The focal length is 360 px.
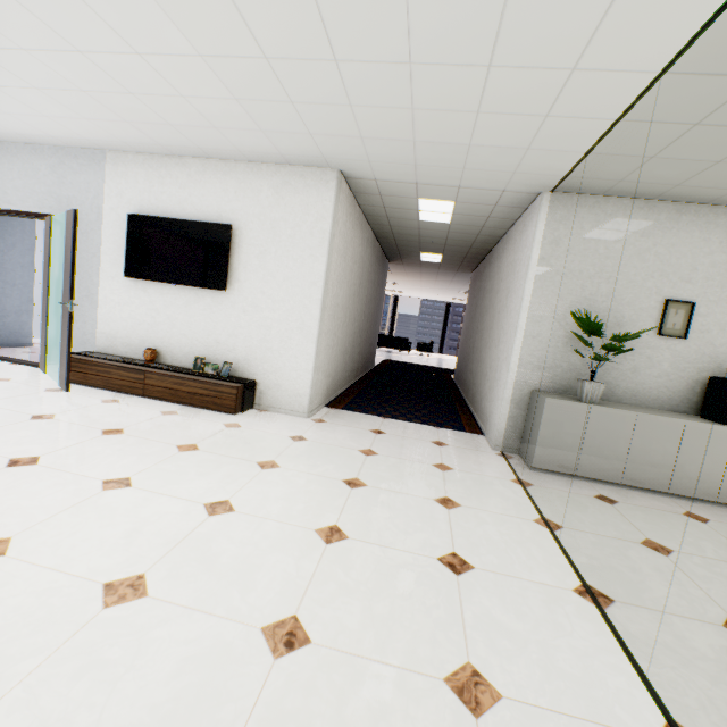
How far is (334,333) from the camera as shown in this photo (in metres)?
5.28

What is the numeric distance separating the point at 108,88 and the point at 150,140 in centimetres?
102

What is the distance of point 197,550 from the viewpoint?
75.6 inches

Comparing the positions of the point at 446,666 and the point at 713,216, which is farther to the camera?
the point at 713,216

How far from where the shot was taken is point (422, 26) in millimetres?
2064

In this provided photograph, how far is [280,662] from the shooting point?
54.2 inches

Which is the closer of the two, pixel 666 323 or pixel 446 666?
pixel 446 666

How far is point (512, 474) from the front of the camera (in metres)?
3.67

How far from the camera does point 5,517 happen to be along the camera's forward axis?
1.96m

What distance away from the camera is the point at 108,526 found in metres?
2.01

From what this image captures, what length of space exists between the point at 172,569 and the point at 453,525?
1.74m

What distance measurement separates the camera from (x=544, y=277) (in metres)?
4.11

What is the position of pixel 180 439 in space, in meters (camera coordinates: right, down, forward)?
(-1.69, 0.70, 3.36)

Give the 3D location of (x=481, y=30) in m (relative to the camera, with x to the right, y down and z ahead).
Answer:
(0.66, -1.86, 2.03)

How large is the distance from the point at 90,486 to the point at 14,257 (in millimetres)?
6058

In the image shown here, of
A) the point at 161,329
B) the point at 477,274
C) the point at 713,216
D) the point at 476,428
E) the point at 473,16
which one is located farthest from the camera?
the point at 477,274

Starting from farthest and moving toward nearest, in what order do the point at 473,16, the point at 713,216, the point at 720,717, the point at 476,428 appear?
the point at 476,428 → the point at 713,216 → the point at 473,16 → the point at 720,717

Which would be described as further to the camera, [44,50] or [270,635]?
[44,50]

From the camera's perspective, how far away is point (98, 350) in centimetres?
500

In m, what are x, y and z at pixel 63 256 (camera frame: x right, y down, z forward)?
(-4.09, -1.46, 4.95)

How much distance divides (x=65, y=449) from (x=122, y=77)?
305 centimetres

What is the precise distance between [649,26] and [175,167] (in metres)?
4.74

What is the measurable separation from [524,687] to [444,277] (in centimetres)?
1112
